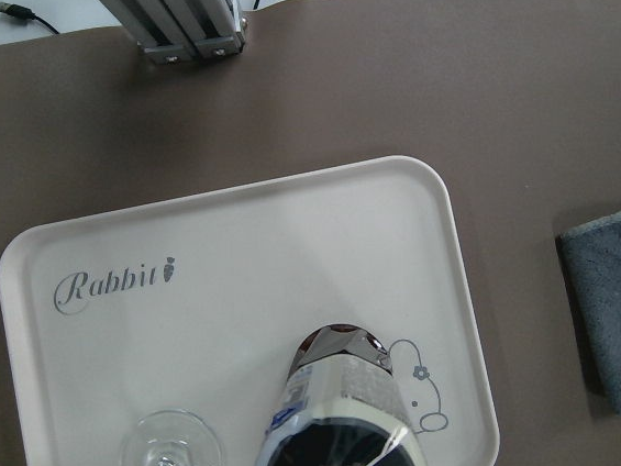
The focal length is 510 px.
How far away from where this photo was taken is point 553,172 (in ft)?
1.116

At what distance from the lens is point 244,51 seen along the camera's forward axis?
0.355 metres

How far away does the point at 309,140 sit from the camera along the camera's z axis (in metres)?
0.351

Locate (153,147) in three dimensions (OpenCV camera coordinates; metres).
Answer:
(-0.110, -0.060, 0.357)

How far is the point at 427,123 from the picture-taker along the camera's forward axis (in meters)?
0.346

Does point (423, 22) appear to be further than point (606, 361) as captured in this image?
Yes

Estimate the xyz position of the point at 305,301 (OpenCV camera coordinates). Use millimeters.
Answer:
(-4, 47, 346)

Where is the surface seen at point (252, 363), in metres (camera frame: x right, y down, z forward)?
(-0.039, 0.088, 0.346)

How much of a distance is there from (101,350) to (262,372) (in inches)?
4.36

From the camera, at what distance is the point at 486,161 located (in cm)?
34.3

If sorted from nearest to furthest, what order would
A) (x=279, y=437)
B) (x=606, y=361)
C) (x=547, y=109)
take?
(x=279, y=437) < (x=606, y=361) < (x=547, y=109)

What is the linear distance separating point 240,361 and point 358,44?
23.2 centimetres

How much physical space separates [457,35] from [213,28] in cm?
16.6

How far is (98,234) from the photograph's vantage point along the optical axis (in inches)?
13.98

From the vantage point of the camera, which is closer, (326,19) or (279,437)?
(279,437)

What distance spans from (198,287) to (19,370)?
0.131 m

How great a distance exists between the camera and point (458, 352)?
1.109ft

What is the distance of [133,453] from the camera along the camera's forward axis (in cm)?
34.6

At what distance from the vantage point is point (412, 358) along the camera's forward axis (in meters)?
0.340

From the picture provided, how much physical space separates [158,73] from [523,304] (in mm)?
298

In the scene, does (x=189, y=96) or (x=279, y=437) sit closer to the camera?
(x=279, y=437)

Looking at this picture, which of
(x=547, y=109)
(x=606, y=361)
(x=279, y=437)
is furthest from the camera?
(x=547, y=109)

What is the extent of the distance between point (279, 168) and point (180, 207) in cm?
7.3
